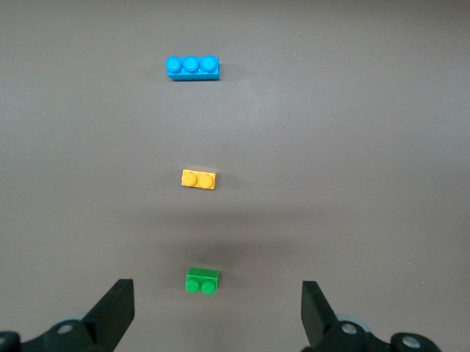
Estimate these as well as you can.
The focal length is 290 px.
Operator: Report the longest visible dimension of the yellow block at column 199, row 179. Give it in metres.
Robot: 0.065 m
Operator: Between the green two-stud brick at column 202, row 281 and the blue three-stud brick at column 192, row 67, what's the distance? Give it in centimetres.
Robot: 40.8 cm
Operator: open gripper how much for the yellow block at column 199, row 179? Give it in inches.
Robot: 1.3 in
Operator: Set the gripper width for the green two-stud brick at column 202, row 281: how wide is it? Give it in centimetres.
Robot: 6.3 cm
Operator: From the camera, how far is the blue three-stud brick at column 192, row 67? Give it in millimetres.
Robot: 515 mm
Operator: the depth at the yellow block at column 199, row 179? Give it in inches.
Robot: 21.1 in
